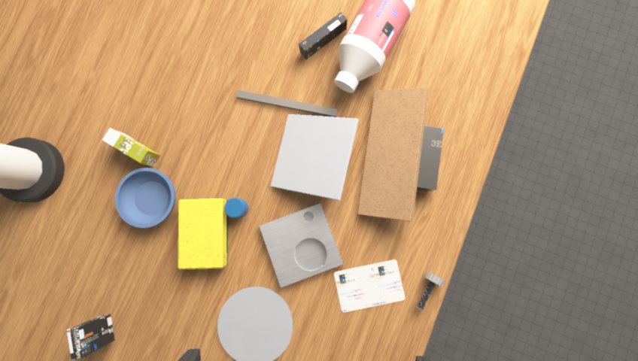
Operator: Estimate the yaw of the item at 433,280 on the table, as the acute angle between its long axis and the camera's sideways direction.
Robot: 61 deg
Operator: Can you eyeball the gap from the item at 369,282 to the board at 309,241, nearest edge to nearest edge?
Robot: 7 millimetres
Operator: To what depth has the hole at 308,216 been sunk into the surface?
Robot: 8 millimetres
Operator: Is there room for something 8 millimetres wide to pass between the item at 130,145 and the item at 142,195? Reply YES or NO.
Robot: NO
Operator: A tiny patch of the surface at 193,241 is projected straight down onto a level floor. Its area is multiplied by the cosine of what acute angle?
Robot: 0 deg
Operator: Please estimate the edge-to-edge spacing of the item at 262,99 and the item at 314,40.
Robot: 64 millimetres
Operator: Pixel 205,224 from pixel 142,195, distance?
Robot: 107 millimetres
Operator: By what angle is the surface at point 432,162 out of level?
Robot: 0 deg
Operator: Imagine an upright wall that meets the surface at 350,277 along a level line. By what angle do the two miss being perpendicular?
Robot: 0 deg
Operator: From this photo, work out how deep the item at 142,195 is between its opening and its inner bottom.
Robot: 19 millimetres
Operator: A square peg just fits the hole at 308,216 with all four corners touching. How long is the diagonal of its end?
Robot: 14 millimetres
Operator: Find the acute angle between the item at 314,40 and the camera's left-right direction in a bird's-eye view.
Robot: 38 deg
